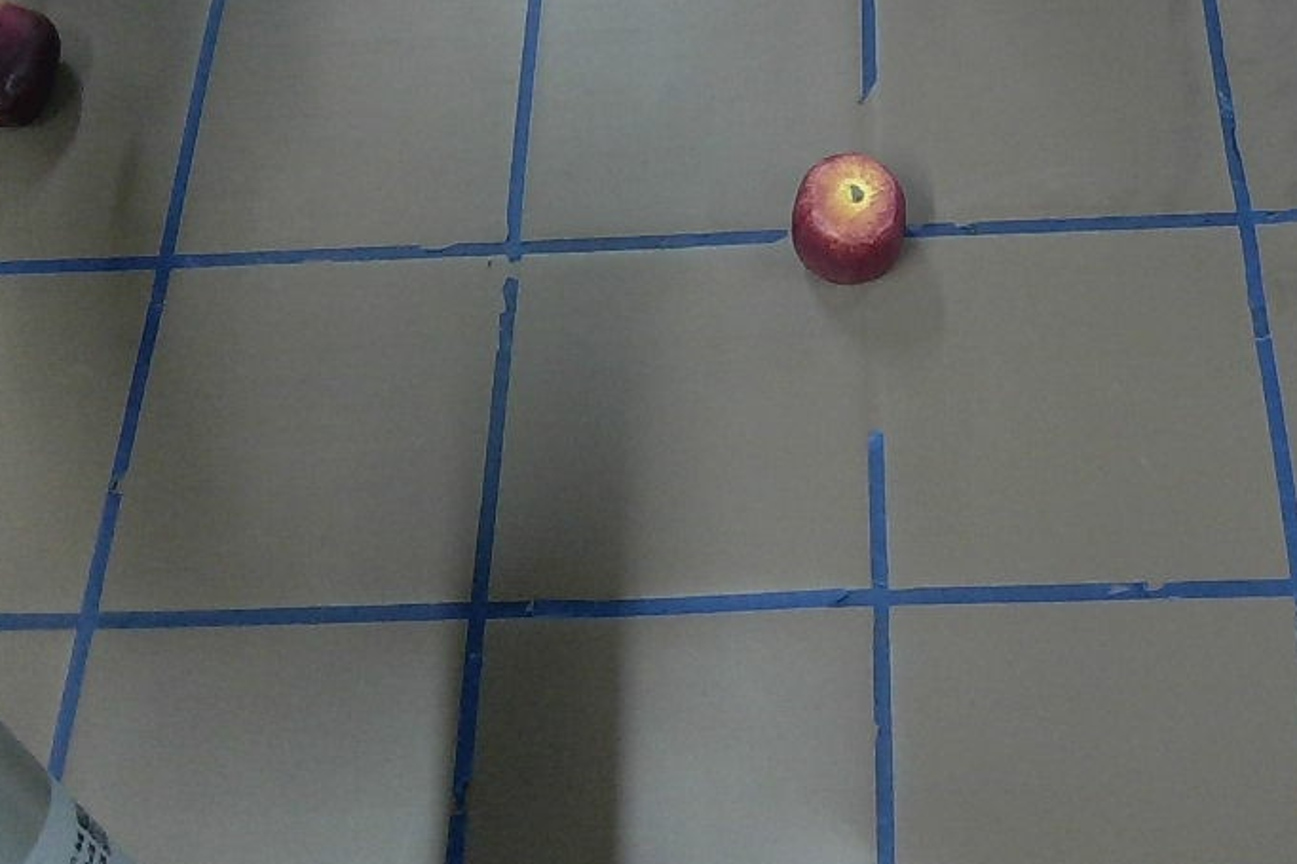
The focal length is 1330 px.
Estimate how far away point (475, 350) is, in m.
0.865
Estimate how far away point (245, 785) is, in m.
0.763
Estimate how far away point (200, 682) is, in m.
0.785
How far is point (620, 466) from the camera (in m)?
0.828
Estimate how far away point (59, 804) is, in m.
0.435
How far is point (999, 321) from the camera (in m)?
0.855
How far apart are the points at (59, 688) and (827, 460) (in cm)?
47.7
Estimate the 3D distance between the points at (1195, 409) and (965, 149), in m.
0.229
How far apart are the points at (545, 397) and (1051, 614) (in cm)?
34.2
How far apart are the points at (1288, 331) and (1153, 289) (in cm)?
8.7
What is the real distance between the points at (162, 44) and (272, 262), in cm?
21.5
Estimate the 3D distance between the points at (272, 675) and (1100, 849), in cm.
48.9
